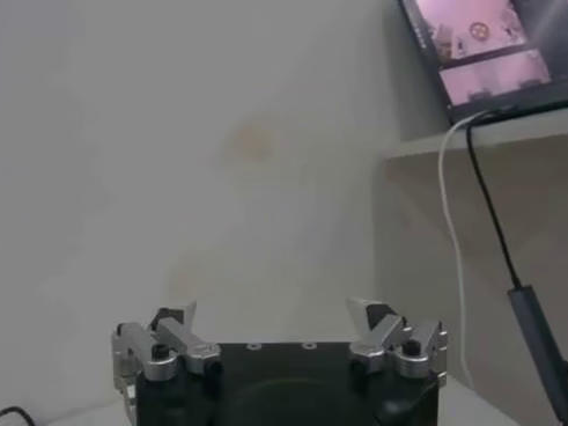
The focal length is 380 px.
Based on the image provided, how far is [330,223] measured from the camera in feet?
1.996

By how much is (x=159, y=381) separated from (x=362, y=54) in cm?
59.4

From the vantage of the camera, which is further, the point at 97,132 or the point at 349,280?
the point at 349,280

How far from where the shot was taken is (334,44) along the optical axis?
602mm

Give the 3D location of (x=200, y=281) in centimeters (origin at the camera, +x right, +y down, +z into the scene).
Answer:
(-12.4, 10.2, 55.8)

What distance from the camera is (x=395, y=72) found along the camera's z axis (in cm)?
62.9

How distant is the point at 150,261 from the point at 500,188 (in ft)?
1.923

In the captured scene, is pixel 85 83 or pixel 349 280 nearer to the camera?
pixel 85 83

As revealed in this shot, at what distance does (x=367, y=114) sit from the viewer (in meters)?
0.618

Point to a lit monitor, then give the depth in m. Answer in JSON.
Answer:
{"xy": [513, 46], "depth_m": 0.582}

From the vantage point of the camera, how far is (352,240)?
0.620m

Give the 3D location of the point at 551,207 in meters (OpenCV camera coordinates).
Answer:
(0.464, -0.009, 0.699)

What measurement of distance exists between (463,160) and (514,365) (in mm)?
367

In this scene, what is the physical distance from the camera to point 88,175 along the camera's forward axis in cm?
51.1

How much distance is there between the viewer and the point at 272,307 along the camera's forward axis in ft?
1.937

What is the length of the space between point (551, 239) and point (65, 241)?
31.29 inches

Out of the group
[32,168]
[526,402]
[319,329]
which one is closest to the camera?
[32,168]

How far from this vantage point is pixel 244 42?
56.4cm
